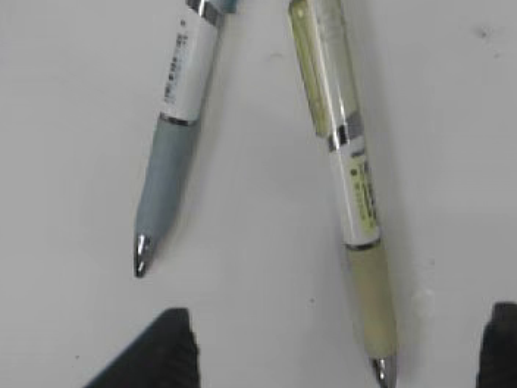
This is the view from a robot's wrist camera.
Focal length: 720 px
**If you pan a magnifier upward starting at the photo's bottom edge, which of the yellow-green pen @ (342, 162) or the blue pen @ (196, 56) does it pass over first?**
the yellow-green pen

**If the image were flipped only top to bottom, which side of the blue pen @ (196, 56) would the yellow-green pen @ (342, 162) be on, right or left?**
right

**If the photo were read like a map with north at the top, which of the blue pen @ (196, 56) or the yellow-green pen @ (342, 162) would be further north?**
the blue pen

**To slide the yellow-green pen @ (342, 162) toward the blue pen @ (196, 56), which way should I push it, right or left, from the camera's view?**
left

